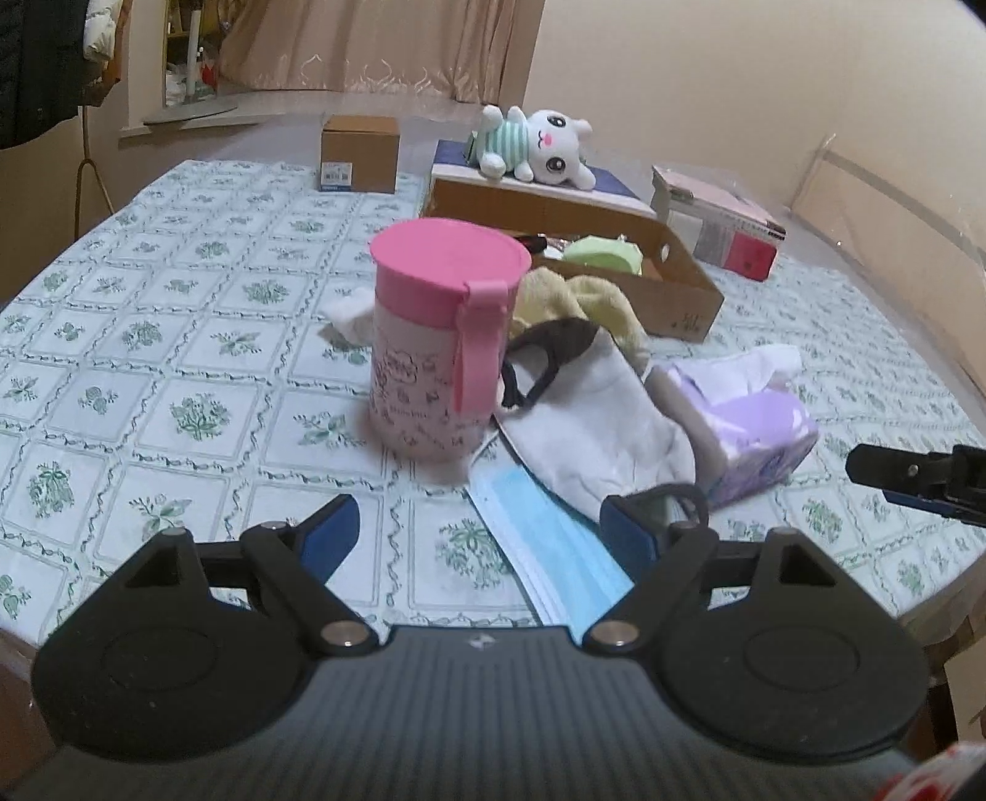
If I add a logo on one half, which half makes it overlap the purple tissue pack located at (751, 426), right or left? right
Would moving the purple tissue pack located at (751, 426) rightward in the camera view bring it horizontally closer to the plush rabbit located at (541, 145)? no
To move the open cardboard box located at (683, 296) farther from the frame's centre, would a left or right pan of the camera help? left
